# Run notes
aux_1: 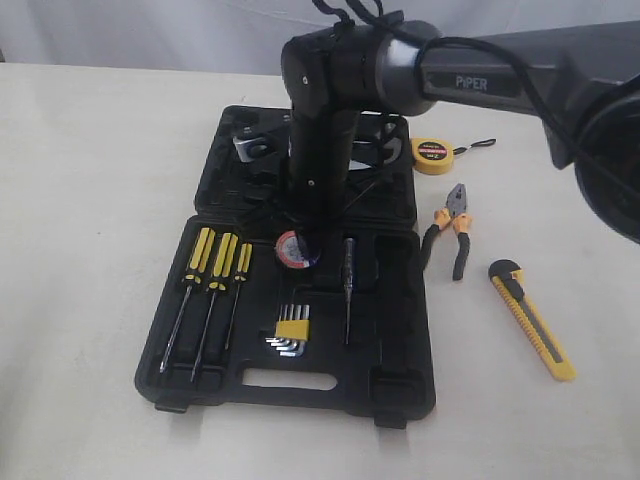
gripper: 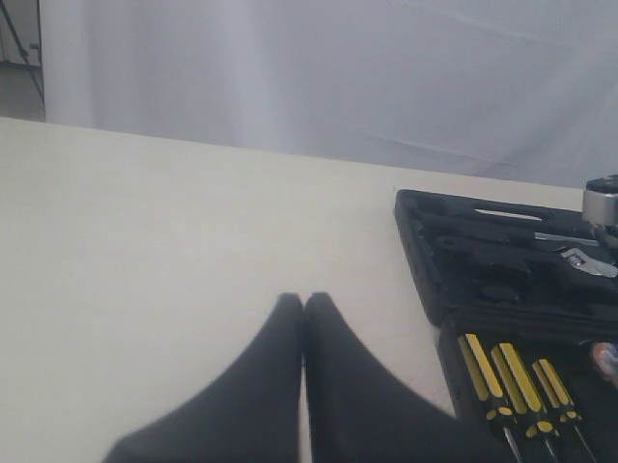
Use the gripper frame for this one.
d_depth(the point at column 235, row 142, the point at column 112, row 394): 70.3 cm
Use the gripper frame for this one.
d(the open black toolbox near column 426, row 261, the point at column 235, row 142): 65.1 cm
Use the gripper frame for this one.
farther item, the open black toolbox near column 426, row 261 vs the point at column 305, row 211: the point at column 305, row 211
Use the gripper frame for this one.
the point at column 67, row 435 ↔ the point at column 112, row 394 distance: 3.4 cm
